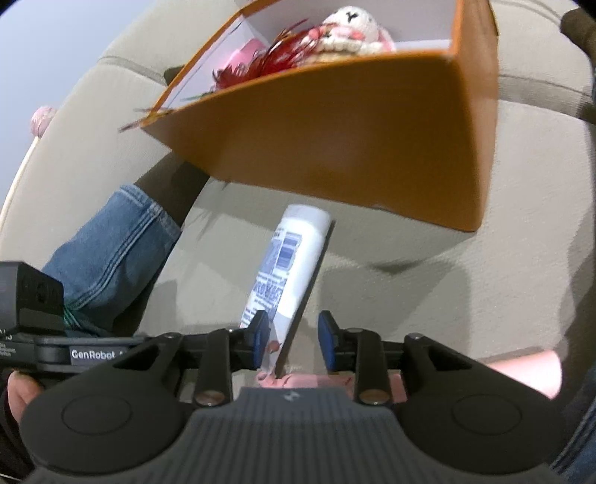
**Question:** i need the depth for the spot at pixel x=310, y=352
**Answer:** 179 millimeters

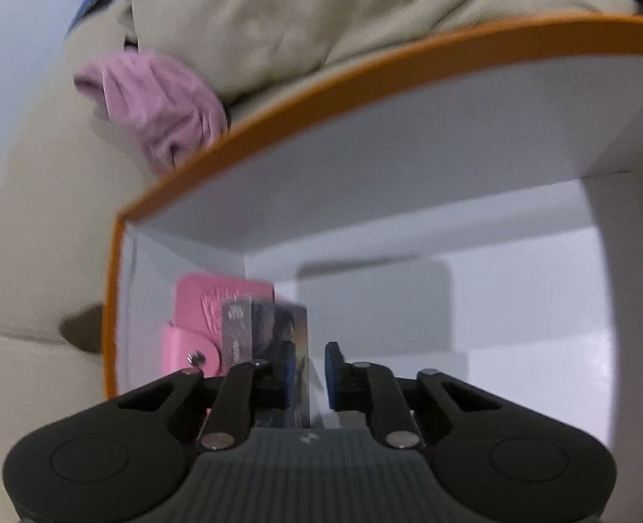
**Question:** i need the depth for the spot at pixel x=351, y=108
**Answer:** 99 millimeters

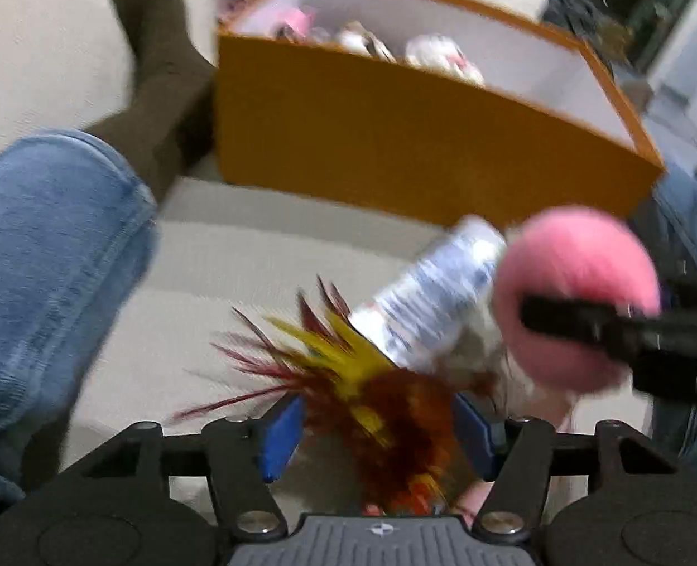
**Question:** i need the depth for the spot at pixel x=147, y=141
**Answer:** 237 millimeters

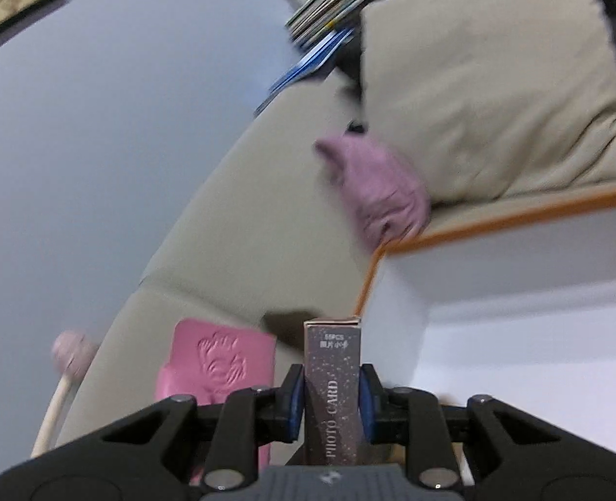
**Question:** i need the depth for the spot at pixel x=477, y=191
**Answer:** 459 millimeters

